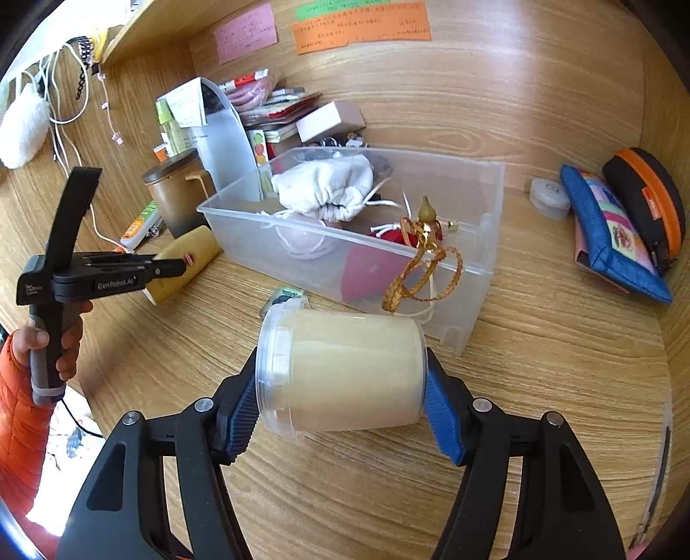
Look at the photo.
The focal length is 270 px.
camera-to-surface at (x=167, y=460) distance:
12.9 centimeters
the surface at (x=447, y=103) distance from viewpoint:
27.5 centimeters
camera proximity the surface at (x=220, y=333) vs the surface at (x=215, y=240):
the surface at (x=220, y=333)
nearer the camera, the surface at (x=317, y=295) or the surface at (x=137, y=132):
the surface at (x=317, y=295)
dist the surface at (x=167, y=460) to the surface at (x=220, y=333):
11.7 centimeters
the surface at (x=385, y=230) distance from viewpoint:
22.1 centimeters
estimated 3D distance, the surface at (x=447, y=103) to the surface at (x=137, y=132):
52.1 centimeters
